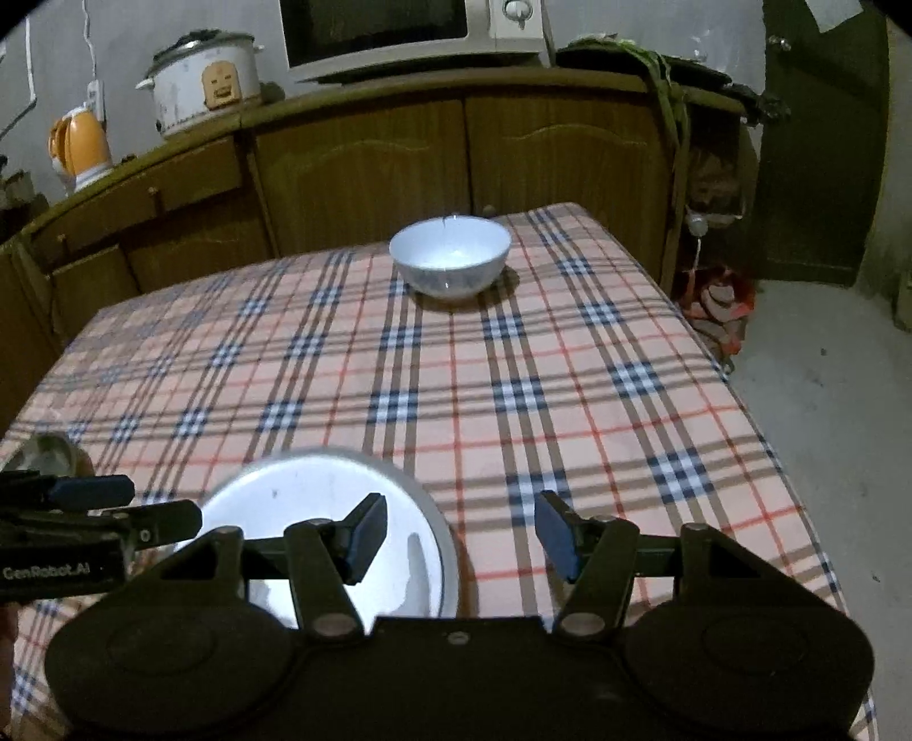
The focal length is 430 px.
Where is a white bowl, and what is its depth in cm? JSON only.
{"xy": [450, 256], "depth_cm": 48.0}
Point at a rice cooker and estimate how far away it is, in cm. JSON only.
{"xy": [199, 79], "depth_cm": 58.4}
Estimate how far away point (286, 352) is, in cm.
41.5
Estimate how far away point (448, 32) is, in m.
0.527
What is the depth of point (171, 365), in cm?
42.1
